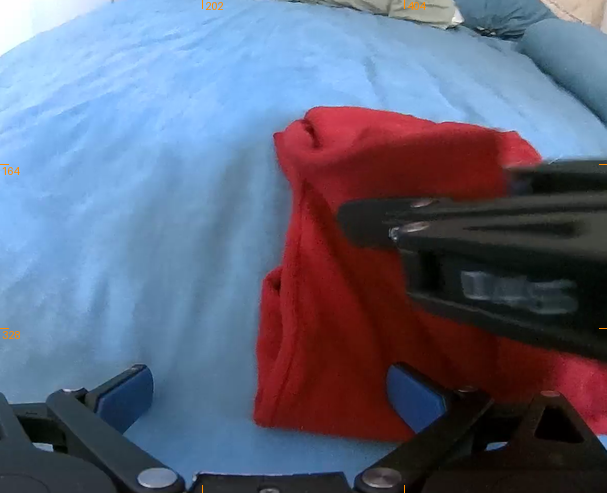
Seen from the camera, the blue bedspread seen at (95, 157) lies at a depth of 23.0 centimeters.
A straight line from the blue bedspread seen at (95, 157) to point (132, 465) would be 23.0 centimeters long.
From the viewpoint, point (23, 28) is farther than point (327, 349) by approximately 43.1 centimeters.
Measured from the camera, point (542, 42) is 80.8 centimeters away.
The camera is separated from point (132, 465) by 5.8 centimeters.
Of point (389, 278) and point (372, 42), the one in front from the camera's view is point (389, 278).
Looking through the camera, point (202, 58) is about 40.3 centimeters away.
